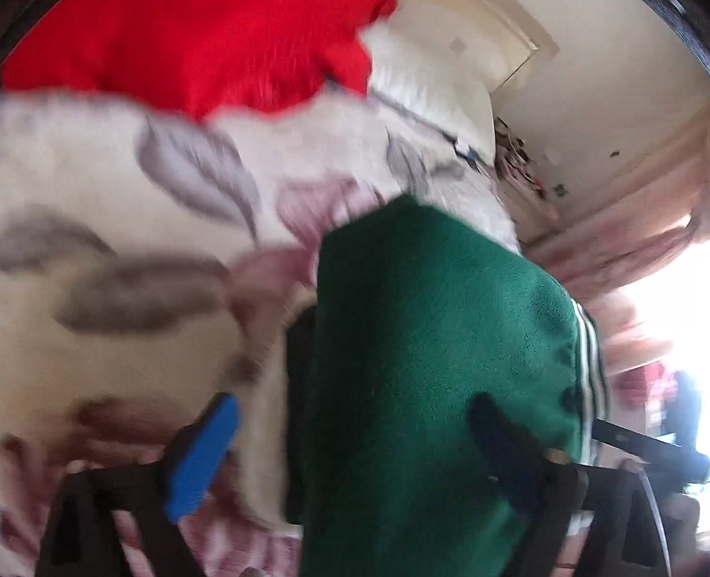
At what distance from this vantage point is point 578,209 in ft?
3.52

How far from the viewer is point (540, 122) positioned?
3.480ft

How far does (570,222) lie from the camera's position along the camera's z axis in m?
1.10

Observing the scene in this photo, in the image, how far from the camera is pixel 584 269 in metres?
0.96

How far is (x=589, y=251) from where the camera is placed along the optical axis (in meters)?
0.95

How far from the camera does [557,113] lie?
0.99m
